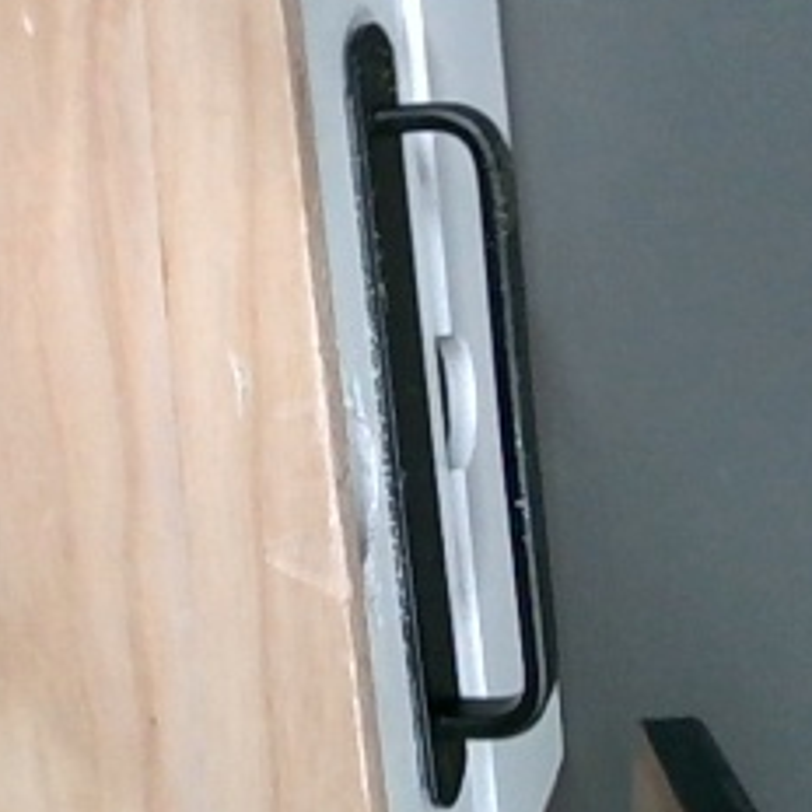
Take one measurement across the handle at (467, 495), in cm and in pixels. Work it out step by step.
Real size ≈ 16.5 cm
Edges: (428, 104), (492, 741)
Size in pixels = √((492 − 428)² + (741 − 104)²) = 640 px
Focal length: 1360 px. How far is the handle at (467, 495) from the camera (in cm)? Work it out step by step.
Distance = focal length × real size ÷ size in pixels = 1360 × 16.5 ÷ 640 = 35.1 cm
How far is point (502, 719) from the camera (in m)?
0.351
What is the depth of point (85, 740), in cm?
33.4
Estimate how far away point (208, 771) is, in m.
0.324
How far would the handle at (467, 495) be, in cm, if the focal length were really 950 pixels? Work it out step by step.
Distance = focal length × real size ÷ size in pixels = 950 × 16.5 ÷ 640 = 24.5 cm
